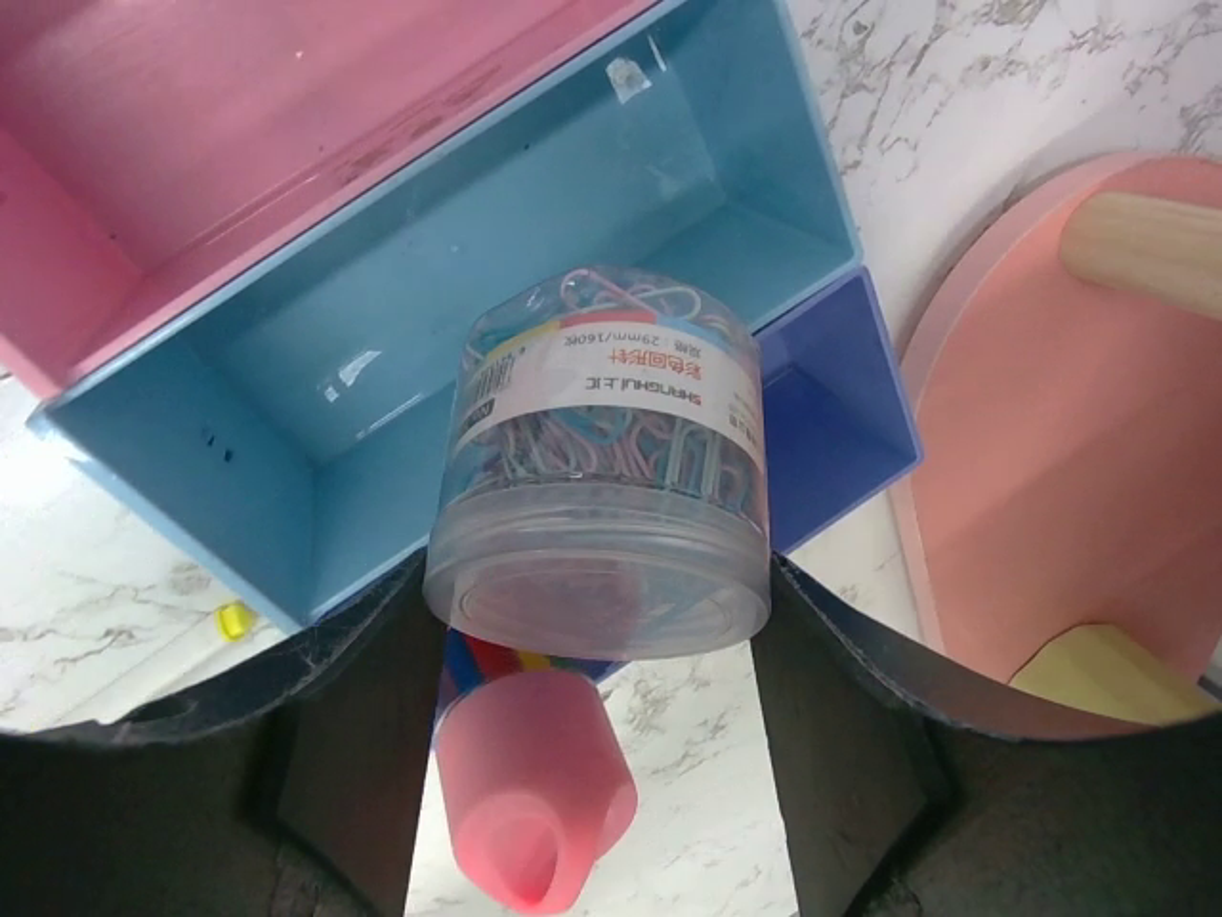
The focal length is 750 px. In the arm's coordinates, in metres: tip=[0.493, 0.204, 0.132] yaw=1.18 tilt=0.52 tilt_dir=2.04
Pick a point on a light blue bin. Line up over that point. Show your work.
Light blue bin: at (273, 425)
Where the gripper would land: (598, 564)
Gap right in the image ≈ -0.063 m
Gap up in the image ≈ -0.007 m (measured parallel to the ground, though from here the point appears above the landing spot)
Image right, in the arm's axes = (cos(yaw), sin(yaw)) = (cos(1.18), sin(1.18)) = (0.381, 0.925)
Image up, in the arm's axes = (-sin(yaw), cos(yaw)) = (-0.925, 0.381)
Move = gap right · image right + gap up · image up = -0.063 · (0.381, 0.925) + (-0.007) · (-0.925, 0.381) = (-0.018, -0.061) m
Goal = tip + move = (0.493, 0.204) + (-0.018, -0.061) = (0.475, 0.143) m
Length of the move = √((-0.018)² + (-0.061)²) = 0.064 m
Lined up to begin with (within 0.02 m)? 0.064 ≥ 0.02, so no
